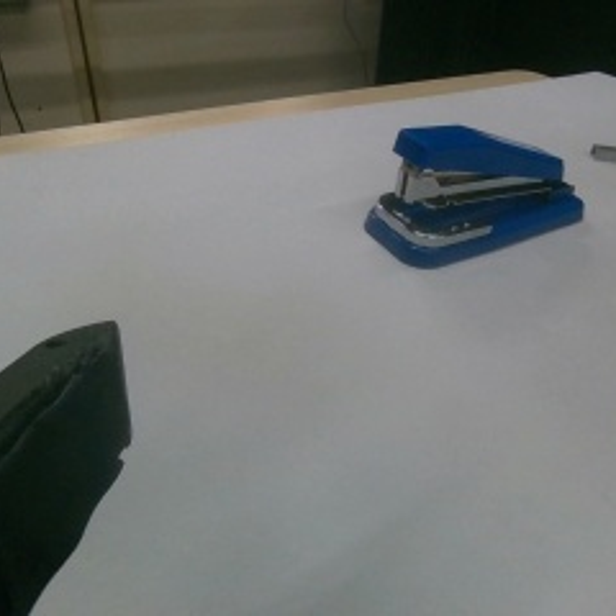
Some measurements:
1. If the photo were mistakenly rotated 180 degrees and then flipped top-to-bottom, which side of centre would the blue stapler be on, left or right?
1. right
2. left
2
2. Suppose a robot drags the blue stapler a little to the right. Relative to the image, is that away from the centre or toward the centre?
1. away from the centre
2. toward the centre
1
